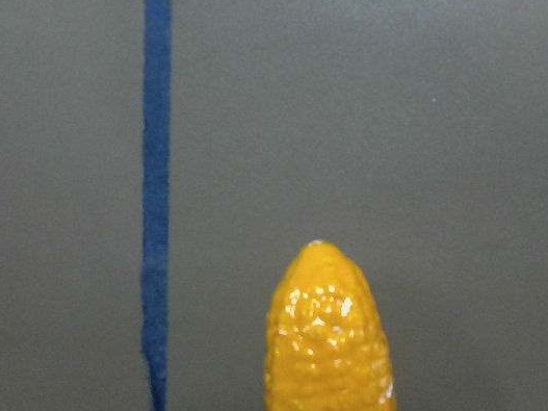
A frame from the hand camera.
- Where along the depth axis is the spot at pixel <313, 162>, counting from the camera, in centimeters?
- 16.5 cm.
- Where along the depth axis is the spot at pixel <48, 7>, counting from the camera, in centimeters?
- 17.5 cm.
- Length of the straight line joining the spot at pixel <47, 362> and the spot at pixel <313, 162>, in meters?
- 0.121 m.
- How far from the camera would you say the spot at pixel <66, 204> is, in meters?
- 0.177 m.
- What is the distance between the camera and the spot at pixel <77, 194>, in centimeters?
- 17.7 cm.
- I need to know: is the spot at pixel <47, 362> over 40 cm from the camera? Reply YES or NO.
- NO.
